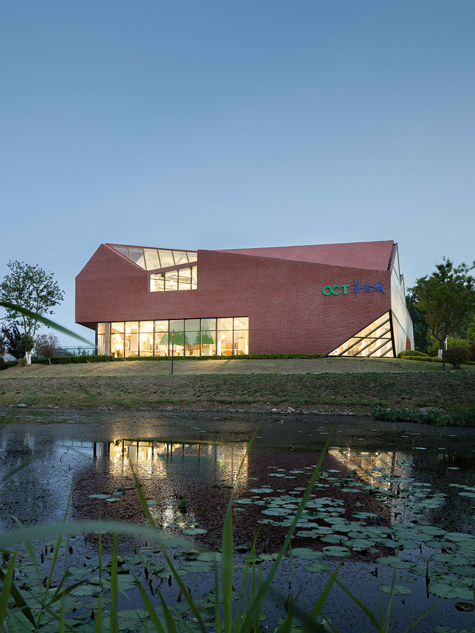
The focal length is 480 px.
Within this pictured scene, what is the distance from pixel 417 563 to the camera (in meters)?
3.24

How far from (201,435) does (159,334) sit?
31.5 m

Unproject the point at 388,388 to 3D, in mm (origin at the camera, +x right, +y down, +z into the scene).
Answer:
(5463, 2606, 17344)

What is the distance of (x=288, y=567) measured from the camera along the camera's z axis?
126 inches

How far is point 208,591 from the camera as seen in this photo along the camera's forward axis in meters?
2.79

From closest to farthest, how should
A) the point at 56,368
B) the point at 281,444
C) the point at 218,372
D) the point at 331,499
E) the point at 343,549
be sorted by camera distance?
the point at 343,549
the point at 331,499
the point at 281,444
the point at 218,372
the point at 56,368

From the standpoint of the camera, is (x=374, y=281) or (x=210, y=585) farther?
(x=374, y=281)

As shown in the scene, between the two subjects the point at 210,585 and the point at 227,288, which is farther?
the point at 227,288

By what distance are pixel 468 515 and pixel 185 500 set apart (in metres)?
2.62

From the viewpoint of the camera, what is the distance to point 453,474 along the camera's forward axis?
20.4ft

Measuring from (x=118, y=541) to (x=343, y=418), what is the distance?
11.1m

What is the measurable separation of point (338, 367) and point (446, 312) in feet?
48.8

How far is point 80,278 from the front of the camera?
4312cm

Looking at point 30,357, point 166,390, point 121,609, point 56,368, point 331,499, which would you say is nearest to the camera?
point 121,609

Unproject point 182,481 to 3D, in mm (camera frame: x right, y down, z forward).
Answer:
(-659, 1969, 5699)

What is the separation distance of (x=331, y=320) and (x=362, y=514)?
31.6m

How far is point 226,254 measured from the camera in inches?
1524

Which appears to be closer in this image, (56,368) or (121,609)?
(121,609)

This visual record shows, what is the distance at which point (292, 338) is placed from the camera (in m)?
36.2

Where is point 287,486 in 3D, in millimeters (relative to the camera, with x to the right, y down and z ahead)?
(560, 1904, 5367)

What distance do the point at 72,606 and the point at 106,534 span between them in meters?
1.31

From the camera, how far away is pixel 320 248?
40062mm

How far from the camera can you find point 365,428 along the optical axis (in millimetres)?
11469
